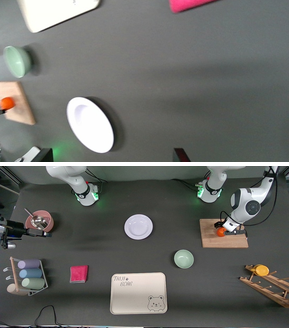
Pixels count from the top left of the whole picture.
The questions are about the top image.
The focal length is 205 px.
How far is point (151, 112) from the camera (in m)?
0.569
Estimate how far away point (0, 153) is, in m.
1.728
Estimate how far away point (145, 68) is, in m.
0.527
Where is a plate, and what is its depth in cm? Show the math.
Pixel: (90, 124)
Edges: (72, 98), (108, 151)
Size in pixels = √((108 - 72)² + (151 - 98)²) = 64 px
True size ≈ 22.1 cm
Depth = focal length · true size / size in pixels = 205 · 22.1 / 64 = 70.8 cm
